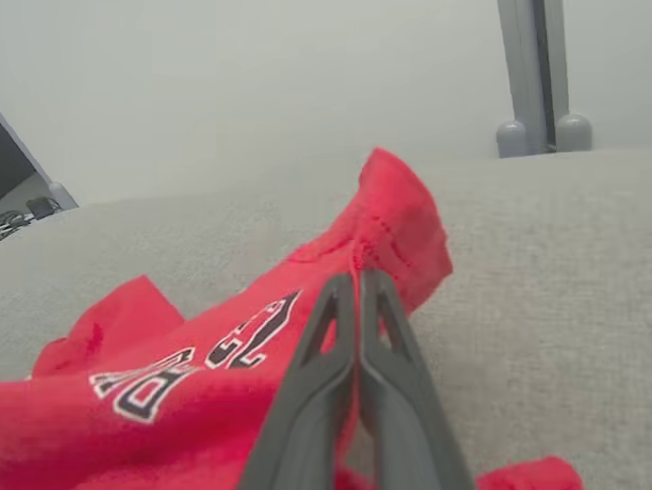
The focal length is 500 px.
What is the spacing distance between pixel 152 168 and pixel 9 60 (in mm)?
313

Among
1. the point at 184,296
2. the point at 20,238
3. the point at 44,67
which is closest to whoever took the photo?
the point at 184,296

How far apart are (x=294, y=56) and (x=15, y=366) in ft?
1.73

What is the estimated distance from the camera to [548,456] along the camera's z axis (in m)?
0.16

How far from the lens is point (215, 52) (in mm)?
738

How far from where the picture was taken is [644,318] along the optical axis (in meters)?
0.18

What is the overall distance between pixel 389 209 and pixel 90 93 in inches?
35.96

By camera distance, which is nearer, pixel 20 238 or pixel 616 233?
pixel 616 233

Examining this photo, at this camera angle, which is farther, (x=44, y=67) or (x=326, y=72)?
(x=44, y=67)

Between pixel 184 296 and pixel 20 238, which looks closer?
pixel 184 296

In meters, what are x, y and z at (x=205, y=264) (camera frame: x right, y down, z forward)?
(-0.081, 0.014, 0.337)

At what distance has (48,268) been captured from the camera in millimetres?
434

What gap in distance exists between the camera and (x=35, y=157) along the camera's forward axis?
1.08 meters

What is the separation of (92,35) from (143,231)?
1.781ft

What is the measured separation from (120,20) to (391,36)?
42.9 cm

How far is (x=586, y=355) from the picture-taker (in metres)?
0.18

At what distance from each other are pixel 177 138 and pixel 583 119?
64.6cm

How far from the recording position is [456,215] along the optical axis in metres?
0.29

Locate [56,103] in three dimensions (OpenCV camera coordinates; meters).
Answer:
(-0.511, -0.266, 0.952)

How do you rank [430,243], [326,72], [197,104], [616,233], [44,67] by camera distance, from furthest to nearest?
[44,67] > [197,104] > [326,72] > [616,233] > [430,243]

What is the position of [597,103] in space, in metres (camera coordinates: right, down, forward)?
(0.319, -0.166, 0.572)

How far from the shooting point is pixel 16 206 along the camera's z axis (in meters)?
2.06

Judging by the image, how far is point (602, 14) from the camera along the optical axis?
0.51 m
